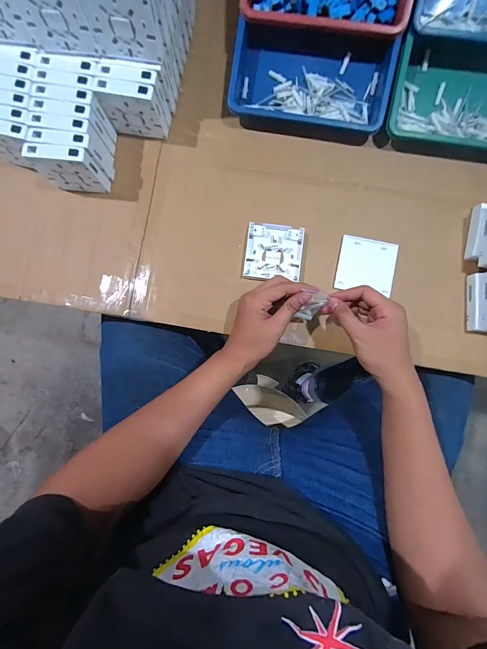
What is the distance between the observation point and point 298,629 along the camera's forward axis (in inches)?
8.32

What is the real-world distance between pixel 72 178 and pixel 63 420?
1.004 meters

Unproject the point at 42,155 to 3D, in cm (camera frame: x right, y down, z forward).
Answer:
(-27.9, -23.5, 42.8)

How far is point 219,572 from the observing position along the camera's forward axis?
25.3 centimetres

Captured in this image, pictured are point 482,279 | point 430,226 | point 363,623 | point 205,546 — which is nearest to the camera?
point 363,623

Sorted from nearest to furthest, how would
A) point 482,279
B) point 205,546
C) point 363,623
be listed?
point 363,623 → point 205,546 → point 482,279

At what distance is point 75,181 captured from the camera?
0.480 meters

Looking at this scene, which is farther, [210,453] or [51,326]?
[51,326]

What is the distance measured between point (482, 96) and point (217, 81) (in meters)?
0.416

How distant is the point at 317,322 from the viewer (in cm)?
47.7

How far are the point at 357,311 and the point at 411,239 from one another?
0.189 m

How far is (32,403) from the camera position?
121.3cm

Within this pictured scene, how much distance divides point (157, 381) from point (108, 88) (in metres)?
0.422

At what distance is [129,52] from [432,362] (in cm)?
62.6

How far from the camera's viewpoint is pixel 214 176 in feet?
1.668

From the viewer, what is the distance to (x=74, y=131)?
0.424m

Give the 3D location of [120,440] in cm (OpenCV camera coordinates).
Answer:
(-13.6, 12.8, 33.9)

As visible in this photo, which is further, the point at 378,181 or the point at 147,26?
the point at 378,181

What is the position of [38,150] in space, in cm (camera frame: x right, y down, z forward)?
(-28.4, -24.1, 42.5)

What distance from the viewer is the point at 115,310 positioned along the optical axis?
491mm

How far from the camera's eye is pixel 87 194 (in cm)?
50.4

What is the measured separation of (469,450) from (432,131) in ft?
3.949

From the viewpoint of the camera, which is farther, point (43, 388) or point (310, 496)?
point (43, 388)
